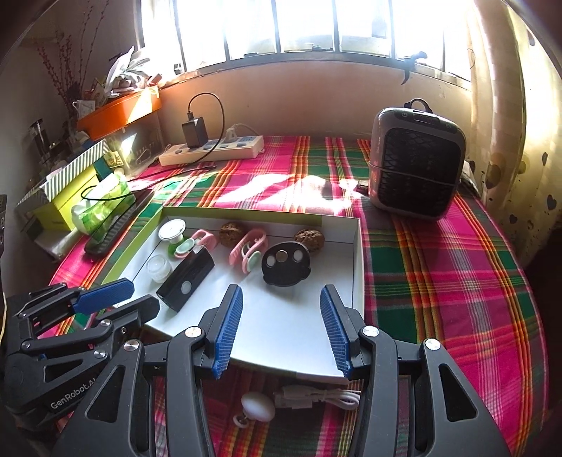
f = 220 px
[request] Measure how far the spot at pixel (x=297, y=172) and the spot at pixel (x=213, y=279) are from each other. Use cm.
[reply] 22.9 centimeters.
[request] Determine whether the spot at pixel (x=213, y=279) is positioned farther from the camera than the spot at pixel (x=297, y=172). Answer yes or no.
[reply] No.
[request] Which is at a greater distance from the camera, the spot at pixel (x=184, y=89) or the spot at pixel (x=292, y=64)?
[reply] The spot at pixel (x=184, y=89).
[request] I'm checking: the spot at pixel (x=188, y=65) further than 30 centimeters from the camera? Answer yes or no.
[reply] Yes.
[request] Find the distance between the spot at pixel (x=444, y=109) and the camera. Use cm.
[reply] 34.8 centimeters.
[request] Is the separation between the spot at pixel (x=192, y=339) and the camera under 10 centimeters? Answer yes or no.
[reply] Yes.
